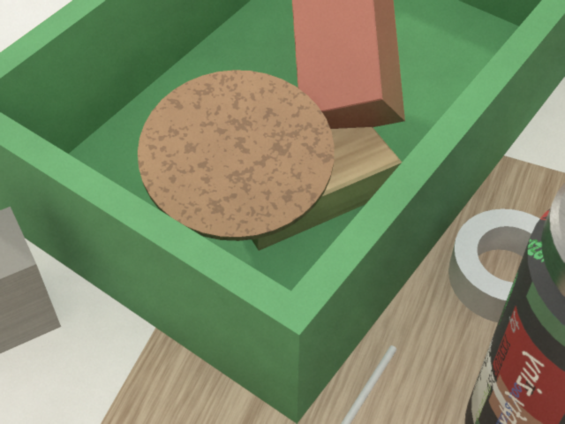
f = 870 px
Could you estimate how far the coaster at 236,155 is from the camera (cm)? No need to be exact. 39
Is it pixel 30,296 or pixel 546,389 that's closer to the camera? pixel 546,389
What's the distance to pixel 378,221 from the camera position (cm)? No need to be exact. 34
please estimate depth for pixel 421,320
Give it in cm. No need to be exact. 40
